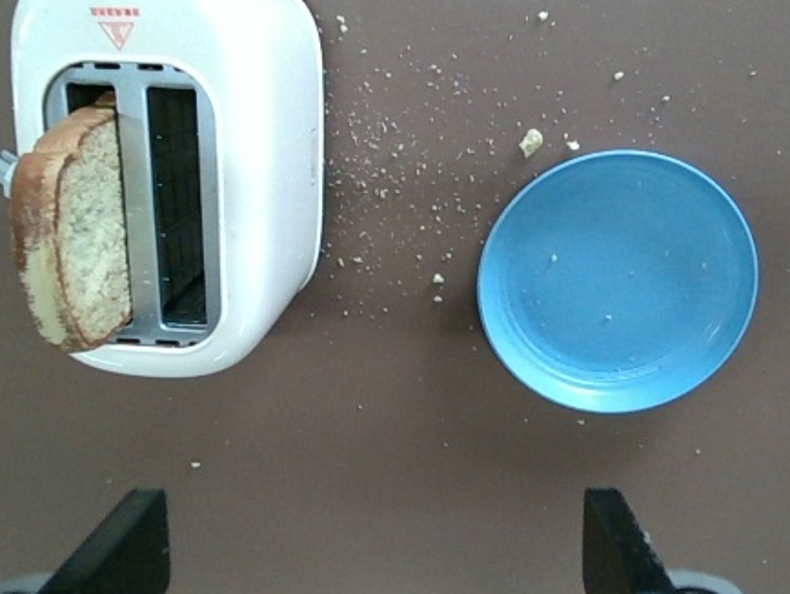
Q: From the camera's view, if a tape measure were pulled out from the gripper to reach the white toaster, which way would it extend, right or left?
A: Left.
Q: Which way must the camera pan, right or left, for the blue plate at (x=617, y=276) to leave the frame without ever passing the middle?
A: Left.
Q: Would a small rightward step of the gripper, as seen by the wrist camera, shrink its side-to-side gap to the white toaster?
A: No.
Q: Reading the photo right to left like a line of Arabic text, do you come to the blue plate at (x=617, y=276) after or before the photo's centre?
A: Before.
